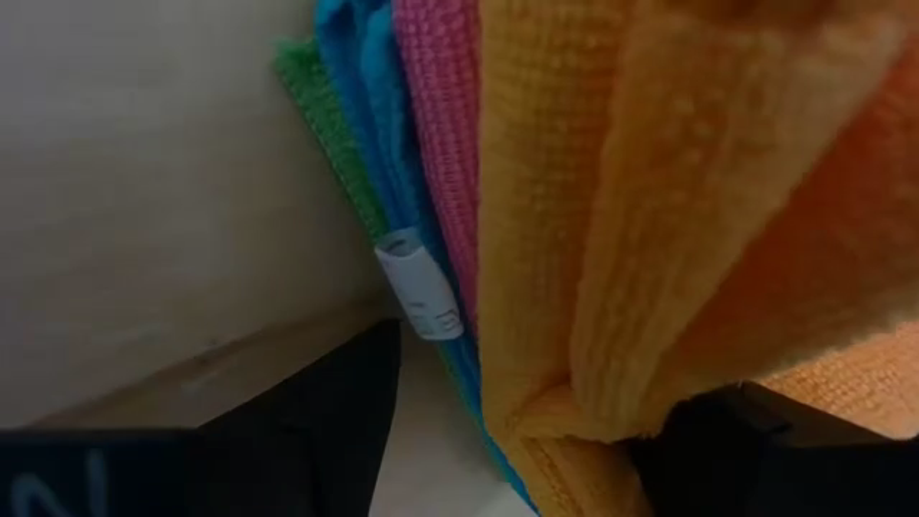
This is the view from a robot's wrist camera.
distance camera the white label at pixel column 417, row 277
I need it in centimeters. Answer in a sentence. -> From the viewpoint of this photo, the white label at pixel column 417, row 277 is 8.7 centimetres away.
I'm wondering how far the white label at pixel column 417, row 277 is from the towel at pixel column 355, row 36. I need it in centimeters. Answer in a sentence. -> The 3D distance between the towel at pixel column 355, row 36 and the white label at pixel column 417, row 277 comes to 4.3 centimetres.
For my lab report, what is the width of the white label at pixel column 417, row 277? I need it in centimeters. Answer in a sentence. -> Side to side, the width of the white label at pixel column 417, row 277 is about 1.0 centimetres.
